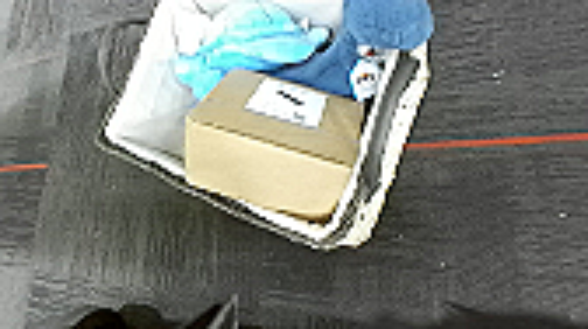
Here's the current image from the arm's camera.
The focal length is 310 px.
Which way, right or left, is the wrong direction to pan the camera to centre the blue plush toy?
=> left
To shove the blue plush toy toward the middle of the image, which side of it do you press on, right or left?
=> right
